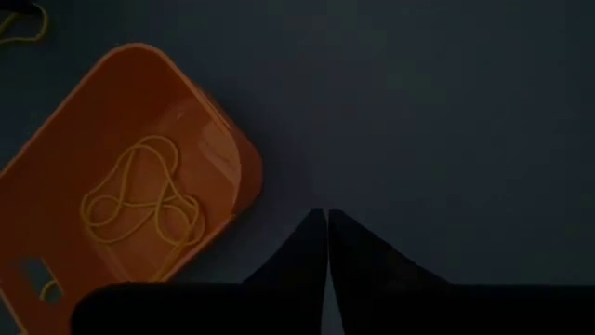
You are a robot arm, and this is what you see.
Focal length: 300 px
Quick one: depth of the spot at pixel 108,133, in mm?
About 183 millimetres

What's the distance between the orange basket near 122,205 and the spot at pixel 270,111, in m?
About 0.122 metres

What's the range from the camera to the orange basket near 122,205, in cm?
About 20.8 centimetres

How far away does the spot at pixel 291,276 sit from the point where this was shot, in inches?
About 2.3 inches

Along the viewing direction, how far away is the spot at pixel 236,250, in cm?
About 19.6 centimetres

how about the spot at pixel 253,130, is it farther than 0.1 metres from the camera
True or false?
True

